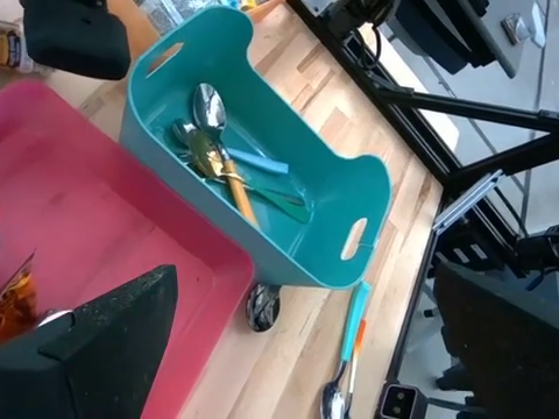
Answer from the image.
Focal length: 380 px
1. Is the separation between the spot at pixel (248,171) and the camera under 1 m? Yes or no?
yes
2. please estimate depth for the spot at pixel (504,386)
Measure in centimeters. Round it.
Maybe 8 cm.
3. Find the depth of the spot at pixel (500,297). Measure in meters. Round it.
Its depth is about 0.08 m.
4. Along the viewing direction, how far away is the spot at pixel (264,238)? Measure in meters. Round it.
0.32 m.
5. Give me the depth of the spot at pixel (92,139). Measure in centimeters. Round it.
Estimated at 32 cm.
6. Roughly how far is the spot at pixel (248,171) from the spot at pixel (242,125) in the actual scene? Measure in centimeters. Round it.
Best guess: 6 cm.
